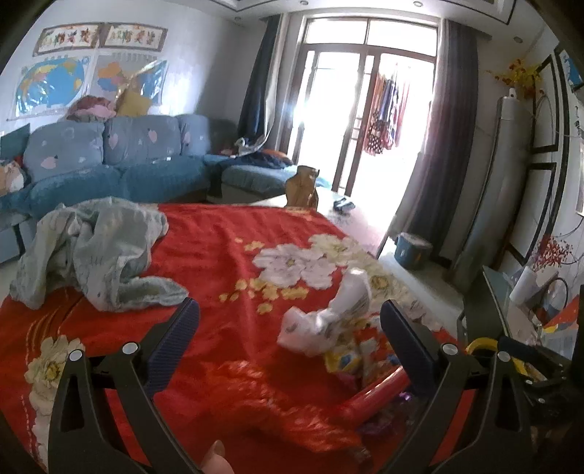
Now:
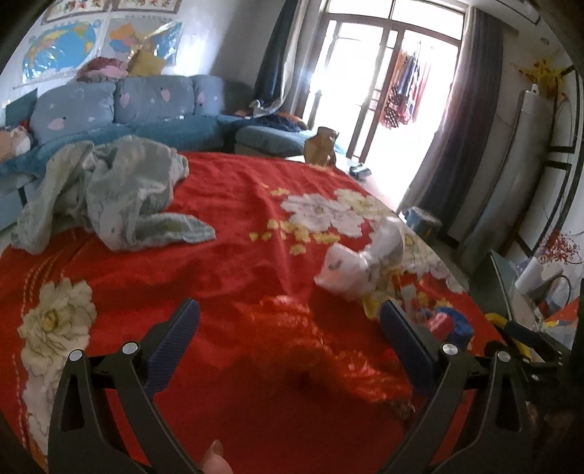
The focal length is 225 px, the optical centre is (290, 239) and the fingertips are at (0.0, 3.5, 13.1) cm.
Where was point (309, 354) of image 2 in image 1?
[257, 413]
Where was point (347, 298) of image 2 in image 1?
[308, 355]
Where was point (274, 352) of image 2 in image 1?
[227, 409]
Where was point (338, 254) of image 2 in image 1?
[293, 317]
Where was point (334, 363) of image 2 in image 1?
[281, 419]
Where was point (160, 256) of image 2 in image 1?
[140, 319]
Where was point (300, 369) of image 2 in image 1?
[250, 424]
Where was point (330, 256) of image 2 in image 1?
[286, 320]
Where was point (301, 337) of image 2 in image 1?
[249, 399]
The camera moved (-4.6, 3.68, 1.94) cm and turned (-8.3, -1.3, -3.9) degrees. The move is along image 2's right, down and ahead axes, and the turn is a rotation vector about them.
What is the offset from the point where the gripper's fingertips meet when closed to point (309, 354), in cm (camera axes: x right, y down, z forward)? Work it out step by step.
Match in image 1: (257, 413)
Lens distortion: too large to triangulate
Depth by eye ≈ 13.8 cm
Right of the camera ≈ 1.3 cm
Down from the camera ≈ 7.9 cm
Offset = (right, down, depth) − fingertips = (1.3, 7.9, 13.8) − (0.0, 3.5, 13.1) = (1.3, 4.4, 0.7) cm
Would closing now pinch that exact spot? no
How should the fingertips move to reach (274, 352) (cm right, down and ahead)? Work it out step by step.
Match in image 1: (227, 409)
Lens distortion: too large to triangulate
Depth by eye ≈ 13.9 cm
Right of the camera ≈ -1.1 cm
Down from the camera ≈ 7.7 cm
Offset = (right, down, depth) − fingertips = (-1.1, 7.7, 13.9) − (0.0, 3.5, 13.1) = (-1.1, 4.2, 0.8) cm
Would closing now pinch that exact spot? no
